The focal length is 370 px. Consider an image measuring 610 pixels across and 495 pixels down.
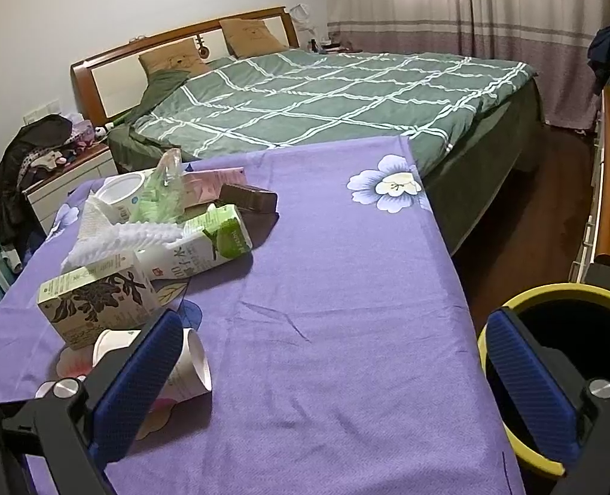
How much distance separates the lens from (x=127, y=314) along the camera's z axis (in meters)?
0.33

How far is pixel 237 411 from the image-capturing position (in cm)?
25.8

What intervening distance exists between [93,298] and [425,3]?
10.509 feet

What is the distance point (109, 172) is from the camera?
6.169 feet

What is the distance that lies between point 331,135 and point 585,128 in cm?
224.7

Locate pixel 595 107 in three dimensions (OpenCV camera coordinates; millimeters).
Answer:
(2094, -963, 1895)

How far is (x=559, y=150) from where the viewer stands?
2014mm

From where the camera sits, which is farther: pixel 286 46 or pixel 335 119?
pixel 286 46

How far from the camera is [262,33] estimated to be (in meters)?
2.47

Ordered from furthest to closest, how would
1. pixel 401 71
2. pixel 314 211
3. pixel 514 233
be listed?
pixel 401 71 > pixel 514 233 > pixel 314 211

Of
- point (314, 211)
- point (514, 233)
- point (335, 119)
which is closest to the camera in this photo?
point (314, 211)

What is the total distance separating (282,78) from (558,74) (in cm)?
199.7

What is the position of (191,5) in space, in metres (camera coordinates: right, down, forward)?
(-0.886, -1.760, 2.206)

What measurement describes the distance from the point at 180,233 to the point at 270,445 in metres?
0.23

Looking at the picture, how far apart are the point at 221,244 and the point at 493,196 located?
48.84 inches

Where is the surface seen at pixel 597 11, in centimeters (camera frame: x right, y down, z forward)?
(201.6, -158.7, 153.0)

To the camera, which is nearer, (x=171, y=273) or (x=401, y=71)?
(x=171, y=273)

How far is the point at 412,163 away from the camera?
20.20 inches

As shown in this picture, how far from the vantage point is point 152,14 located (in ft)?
6.68

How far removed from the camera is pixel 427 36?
2.60 m

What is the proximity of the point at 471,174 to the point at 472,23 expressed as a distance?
208.8cm

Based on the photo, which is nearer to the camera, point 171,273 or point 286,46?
point 171,273

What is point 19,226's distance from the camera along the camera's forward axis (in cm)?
160.7
